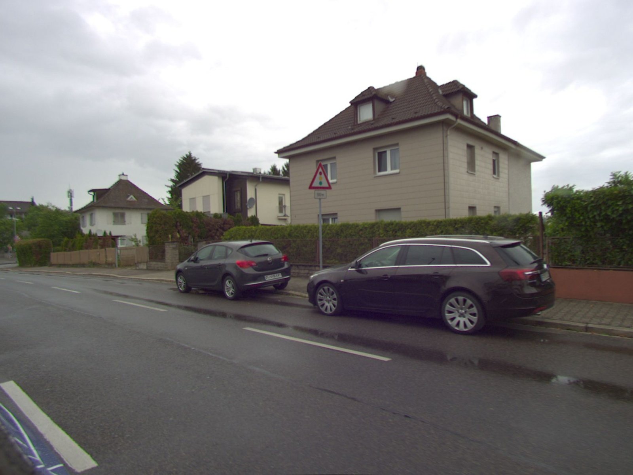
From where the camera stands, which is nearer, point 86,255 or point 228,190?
point 86,255

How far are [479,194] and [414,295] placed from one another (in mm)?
14031

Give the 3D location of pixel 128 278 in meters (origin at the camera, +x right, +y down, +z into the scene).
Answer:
(-8.67, 1.82, 18.73)

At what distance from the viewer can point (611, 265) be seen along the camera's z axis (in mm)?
7674

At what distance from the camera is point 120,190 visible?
162 ft

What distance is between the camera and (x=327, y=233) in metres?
13.6

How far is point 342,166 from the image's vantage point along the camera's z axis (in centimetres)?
2010

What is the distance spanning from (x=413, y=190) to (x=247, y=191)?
64.9 ft

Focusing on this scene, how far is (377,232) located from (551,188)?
5127mm

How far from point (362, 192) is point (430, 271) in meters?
13.0

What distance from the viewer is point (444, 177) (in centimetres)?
1621

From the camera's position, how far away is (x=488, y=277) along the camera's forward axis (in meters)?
5.75

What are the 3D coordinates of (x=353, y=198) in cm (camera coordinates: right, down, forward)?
(184, -188, 1955)

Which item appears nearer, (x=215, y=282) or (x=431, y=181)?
(x=215, y=282)

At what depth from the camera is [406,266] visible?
21.8 feet

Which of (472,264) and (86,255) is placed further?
(86,255)

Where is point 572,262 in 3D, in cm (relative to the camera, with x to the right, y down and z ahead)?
(544, 51, 813)

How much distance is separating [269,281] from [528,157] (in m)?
21.8

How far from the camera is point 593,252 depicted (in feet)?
25.9

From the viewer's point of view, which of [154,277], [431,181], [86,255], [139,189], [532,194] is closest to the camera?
[431,181]

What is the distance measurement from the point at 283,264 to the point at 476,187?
11972mm

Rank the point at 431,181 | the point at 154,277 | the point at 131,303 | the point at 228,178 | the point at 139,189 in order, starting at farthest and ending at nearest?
1. the point at 139,189
2. the point at 228,178
3. the point at 154,277
4. the point at 431,181
5. the point at 131,303

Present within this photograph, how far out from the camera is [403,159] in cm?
1750
